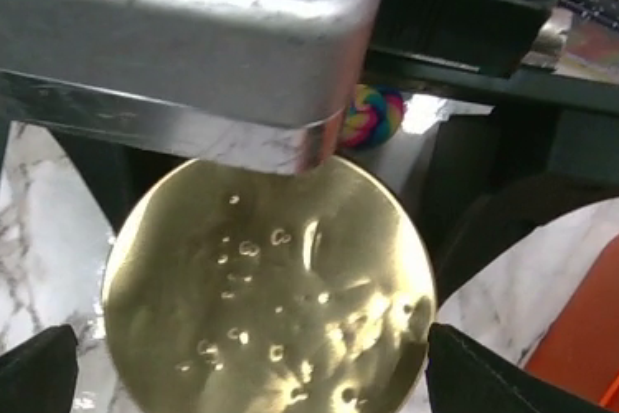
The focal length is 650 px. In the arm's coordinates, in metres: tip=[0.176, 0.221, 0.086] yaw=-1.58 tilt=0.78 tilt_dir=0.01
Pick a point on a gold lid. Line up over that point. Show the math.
Gold lid: pixel (268, 301)
Where the gripper would land: (250, 334)
Error right in the picture ≈ 0.005 m
Error up in the picture ≈ 0.008 m
Picture right, in the arm's axes = (cos(yaw), sin(yaw)) = (cos(-1.58), sin(-1.58)) = (-0.009, -1.000)
Picture up, in the arm's axes = (-sin(yaw), cos(yaw)) = (1.000, -0.009)
Move = error right × picture right + error up × picture up = 0.005 × (-0.009, -1.000) + 0.008 × (1.000, -0.009) = (0.008, -0.005) m
Goal = tip + move = (0.176, 0.221) + (0.008, -0.005) = (0.184, 0.216) m
Distance to move = √(0.008² + (-0.005)²) = 0.009 m
Lined up before the move (within 0.02 m)? 0.009 < 0.02, so yes
